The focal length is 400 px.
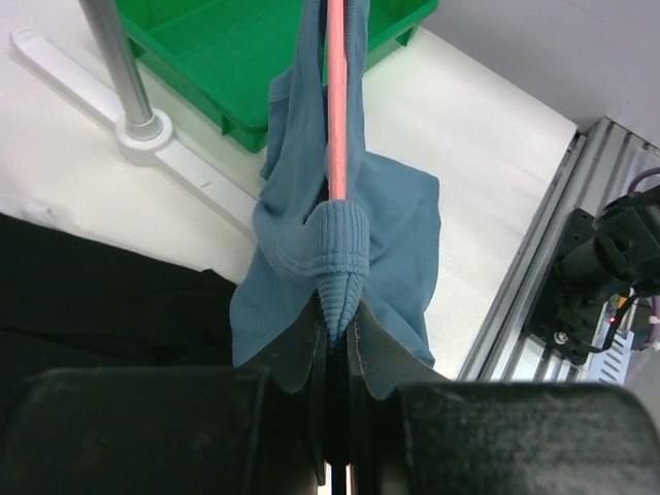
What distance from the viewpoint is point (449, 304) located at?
0.423 metres

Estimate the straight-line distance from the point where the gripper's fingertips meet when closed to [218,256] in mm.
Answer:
268

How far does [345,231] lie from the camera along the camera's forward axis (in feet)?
0.360

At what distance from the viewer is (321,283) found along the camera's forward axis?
0.110 meters

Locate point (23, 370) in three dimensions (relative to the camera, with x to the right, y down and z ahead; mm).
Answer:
(-208, 82, 265)

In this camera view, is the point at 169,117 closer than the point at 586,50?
Yes

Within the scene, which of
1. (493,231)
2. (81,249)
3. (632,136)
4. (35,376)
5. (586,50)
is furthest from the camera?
(632,136)

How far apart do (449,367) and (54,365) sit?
1.076 feet

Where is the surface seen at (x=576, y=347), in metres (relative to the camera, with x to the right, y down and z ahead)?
(0.253, 0.103, 0.418)

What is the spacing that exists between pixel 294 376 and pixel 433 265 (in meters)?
0.375

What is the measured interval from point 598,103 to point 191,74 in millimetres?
582

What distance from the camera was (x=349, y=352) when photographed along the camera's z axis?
3.52 inches

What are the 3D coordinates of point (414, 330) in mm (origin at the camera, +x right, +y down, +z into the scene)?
(74, 77, 376)

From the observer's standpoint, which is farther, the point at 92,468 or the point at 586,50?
the point at 586,50

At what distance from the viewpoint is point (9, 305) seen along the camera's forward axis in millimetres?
287

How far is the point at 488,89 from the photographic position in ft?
1.938

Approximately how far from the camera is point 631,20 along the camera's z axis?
1.694 feet

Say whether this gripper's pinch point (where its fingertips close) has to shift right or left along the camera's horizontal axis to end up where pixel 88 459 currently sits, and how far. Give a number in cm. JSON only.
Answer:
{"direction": "left", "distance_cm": 1.9}

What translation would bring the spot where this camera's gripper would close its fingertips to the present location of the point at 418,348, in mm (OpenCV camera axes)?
(74, 71, 214)

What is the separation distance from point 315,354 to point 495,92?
61.3 cm

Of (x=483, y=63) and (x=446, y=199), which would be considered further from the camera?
(x=483, y=63)

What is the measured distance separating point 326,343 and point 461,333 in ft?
1.140

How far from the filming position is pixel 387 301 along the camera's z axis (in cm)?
38.7

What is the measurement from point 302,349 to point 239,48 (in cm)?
52.6

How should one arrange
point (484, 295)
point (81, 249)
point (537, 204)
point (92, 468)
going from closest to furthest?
point (92, 468) < point (81, 249) < point (484, 295) < point (537, 204)

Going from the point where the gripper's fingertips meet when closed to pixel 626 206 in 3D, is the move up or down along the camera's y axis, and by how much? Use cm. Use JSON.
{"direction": "up", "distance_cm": 5.6}

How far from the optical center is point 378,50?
0.506 m
